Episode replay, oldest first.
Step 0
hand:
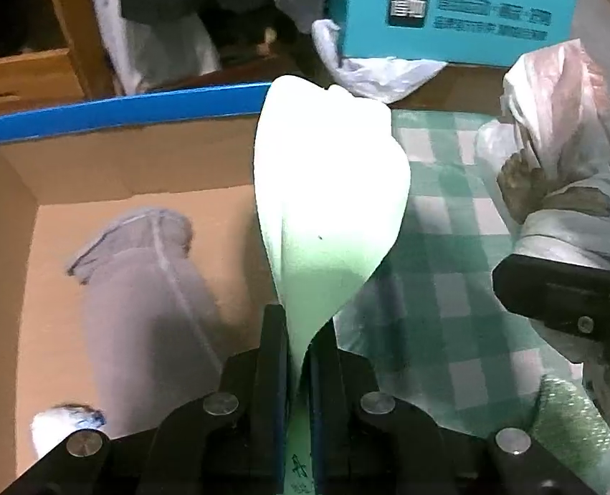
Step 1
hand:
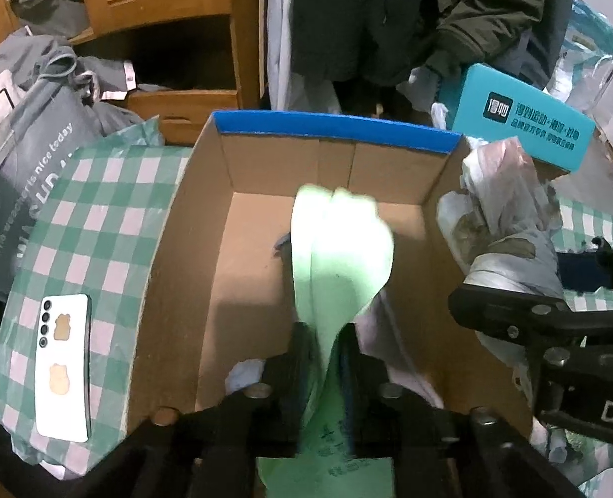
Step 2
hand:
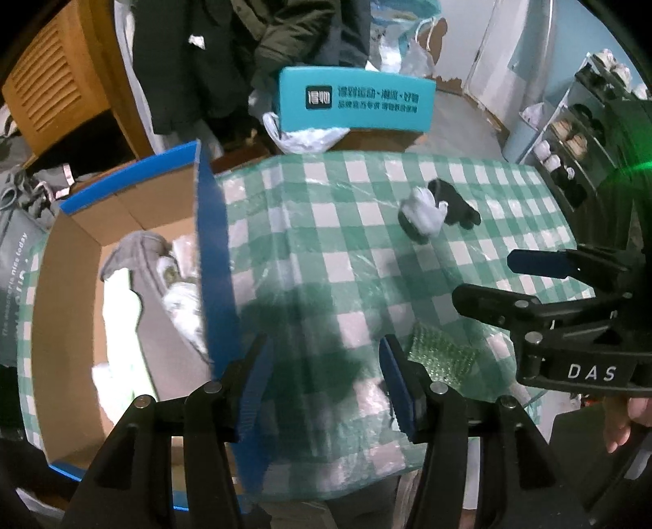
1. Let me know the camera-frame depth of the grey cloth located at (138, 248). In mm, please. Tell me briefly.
209 millimeters.
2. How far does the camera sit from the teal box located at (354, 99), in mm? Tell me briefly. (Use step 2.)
I'd estimate 407 millimeters.
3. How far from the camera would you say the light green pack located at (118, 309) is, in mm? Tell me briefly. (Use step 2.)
I'd say 180 millimeters.
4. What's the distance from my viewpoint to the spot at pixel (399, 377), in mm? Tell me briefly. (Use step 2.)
It's 83 millimeters away.
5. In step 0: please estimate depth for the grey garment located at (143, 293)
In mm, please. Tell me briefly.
256 millimeters.
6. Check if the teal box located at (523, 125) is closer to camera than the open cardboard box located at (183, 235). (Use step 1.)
No.
